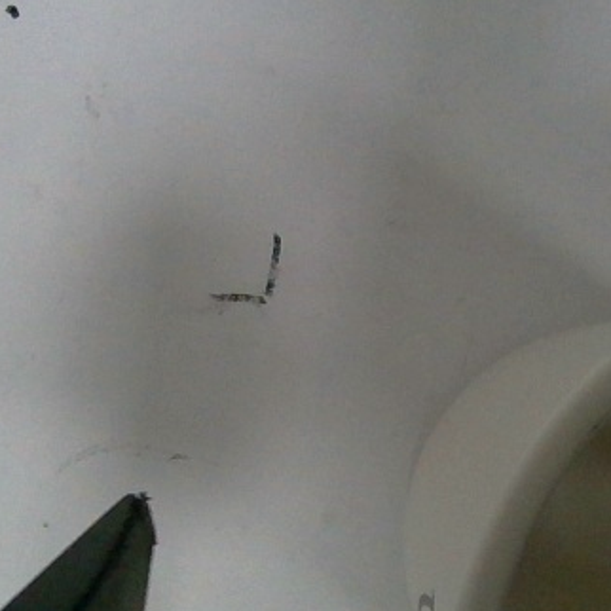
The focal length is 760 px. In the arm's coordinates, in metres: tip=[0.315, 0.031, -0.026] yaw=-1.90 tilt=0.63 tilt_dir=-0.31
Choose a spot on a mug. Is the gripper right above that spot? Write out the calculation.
Mug: pixel (524, 503)
Going straight down, the gripper lands at: (356, 472)
Offset right in the image ≈ 0.015 m
Offset up in the image ≈ 0.001 m
Image right, in the arm's axes = (cos(yaw), sin(yaw)) = (cos(-1.90), sin(-1.90)) = (-0.323, -0.946)
Image up, in the arm's axes = (-sin(yaw), cos(yaw)) = (0.946, -0.323)
Move = offset right × image right + offset up × image up = 0.015 × (-0.323, -0.946) + 0.001 × (0.946, -0.323) = (-0.004, -0.015) m
New position = tip + move = (0.315, 0.031) + (-0.004, -0.015) = (0.311, 0.016) m
Distance to move = √((-0.004)² + (-0.015)²) = 0.016 m
Lined up (within 0.02 m)? 0.016 < 0.02, so yes
